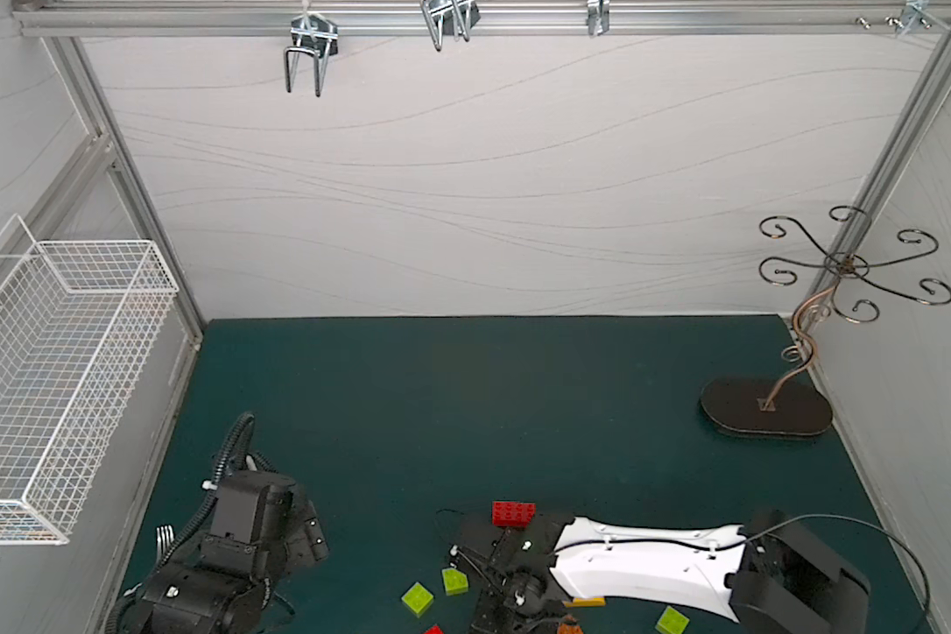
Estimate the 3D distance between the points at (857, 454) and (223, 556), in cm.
104.4
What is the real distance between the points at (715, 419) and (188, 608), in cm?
86.5
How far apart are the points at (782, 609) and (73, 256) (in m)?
0.850
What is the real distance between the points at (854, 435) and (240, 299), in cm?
114.9
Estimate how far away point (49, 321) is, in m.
0.797
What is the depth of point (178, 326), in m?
1.232
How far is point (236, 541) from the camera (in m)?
0.551
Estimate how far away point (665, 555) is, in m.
0.538
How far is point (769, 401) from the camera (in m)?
1.087
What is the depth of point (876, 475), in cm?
108.2
